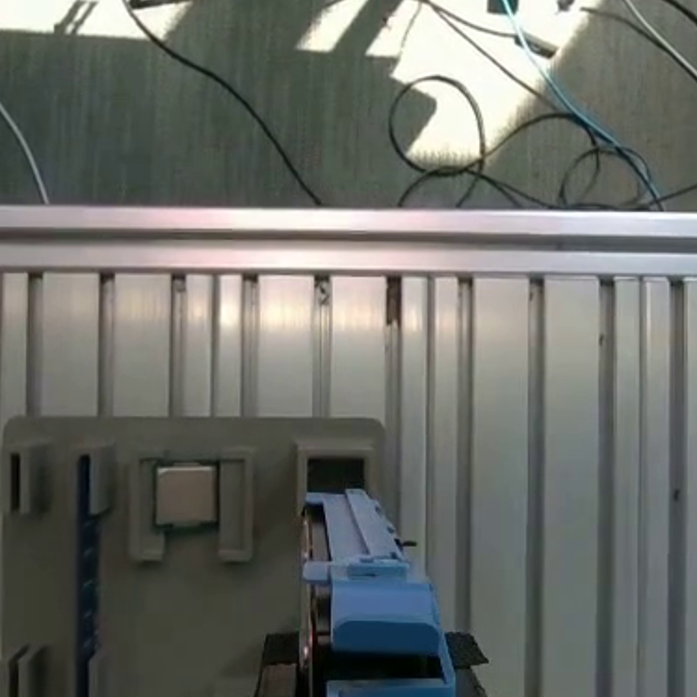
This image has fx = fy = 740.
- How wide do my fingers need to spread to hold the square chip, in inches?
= 1.3
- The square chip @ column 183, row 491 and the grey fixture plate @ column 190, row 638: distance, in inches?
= 3.2
